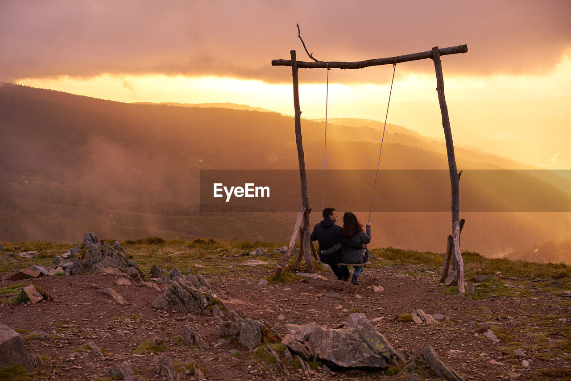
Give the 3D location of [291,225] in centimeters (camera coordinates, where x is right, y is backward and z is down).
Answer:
(101, -6075, 540)

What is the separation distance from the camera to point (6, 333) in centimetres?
484

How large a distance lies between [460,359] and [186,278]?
652 cm

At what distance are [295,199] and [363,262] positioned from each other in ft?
221

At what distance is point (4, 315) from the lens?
7207mm

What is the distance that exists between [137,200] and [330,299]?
71.8m

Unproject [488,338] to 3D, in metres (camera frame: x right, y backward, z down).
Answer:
(3.68, -7.06, 2.69)

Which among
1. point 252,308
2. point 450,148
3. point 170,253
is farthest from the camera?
point 170,253

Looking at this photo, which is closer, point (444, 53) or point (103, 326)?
point (103, 326)

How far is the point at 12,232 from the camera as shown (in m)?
47.2

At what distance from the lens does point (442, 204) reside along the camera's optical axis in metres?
79.8

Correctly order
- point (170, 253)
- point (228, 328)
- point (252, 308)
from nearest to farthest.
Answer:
point (228, 328)
point (252, 308)
point (170, 253)

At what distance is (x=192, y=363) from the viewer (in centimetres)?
535

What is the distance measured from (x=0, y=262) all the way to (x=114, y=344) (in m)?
11.2

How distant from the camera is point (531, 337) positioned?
7.24m

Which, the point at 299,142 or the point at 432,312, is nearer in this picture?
the point at 432,312

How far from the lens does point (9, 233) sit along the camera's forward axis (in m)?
46.8

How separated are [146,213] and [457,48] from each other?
60904 millimetres

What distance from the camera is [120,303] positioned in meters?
8.13

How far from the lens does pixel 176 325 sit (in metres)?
7.37

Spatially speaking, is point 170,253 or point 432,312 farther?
point 170,253

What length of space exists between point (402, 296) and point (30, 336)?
8746 mm

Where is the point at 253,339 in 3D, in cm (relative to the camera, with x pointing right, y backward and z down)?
(-51, -617, 237)
